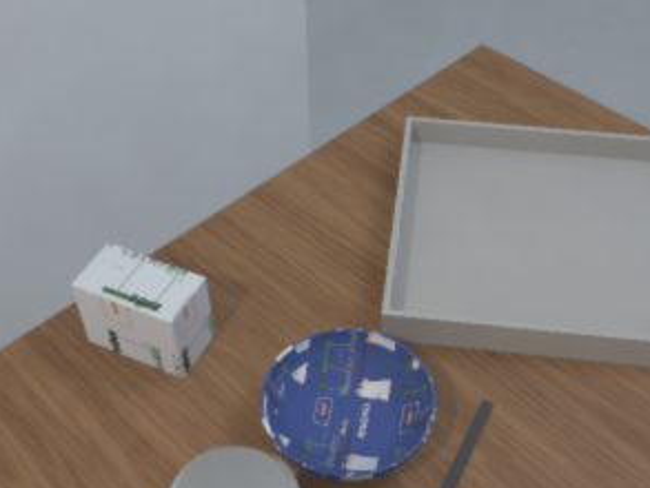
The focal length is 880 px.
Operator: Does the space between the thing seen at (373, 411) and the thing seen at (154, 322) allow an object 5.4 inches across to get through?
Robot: no
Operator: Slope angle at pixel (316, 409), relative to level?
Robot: 1°
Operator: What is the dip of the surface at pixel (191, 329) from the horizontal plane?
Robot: 90°
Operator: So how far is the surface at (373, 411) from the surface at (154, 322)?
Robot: 6.3 inches
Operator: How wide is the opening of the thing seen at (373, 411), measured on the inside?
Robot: 4.4 inches
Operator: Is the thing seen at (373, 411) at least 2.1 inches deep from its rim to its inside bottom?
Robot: no
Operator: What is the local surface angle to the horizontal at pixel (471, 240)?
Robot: 0°
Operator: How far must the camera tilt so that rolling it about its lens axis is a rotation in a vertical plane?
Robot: 46°
